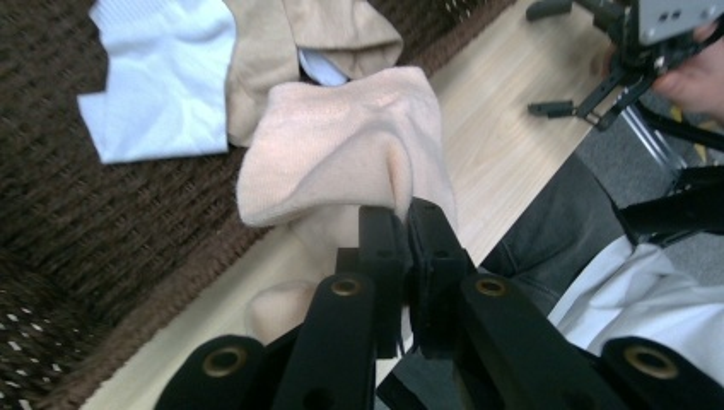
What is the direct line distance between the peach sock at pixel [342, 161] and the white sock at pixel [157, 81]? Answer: 0.203 meters
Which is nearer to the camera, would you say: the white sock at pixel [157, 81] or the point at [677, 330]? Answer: the white sock at pixel [157, 81]
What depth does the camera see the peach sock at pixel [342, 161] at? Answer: 0.123 meters
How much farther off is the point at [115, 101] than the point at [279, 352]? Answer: 0.186 meters
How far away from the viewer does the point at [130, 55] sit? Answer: 0.255 meters
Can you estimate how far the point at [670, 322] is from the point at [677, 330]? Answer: 0.010 meters
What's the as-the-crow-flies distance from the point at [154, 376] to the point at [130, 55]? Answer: 0.232 meters
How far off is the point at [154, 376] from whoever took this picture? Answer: 0.274 meters
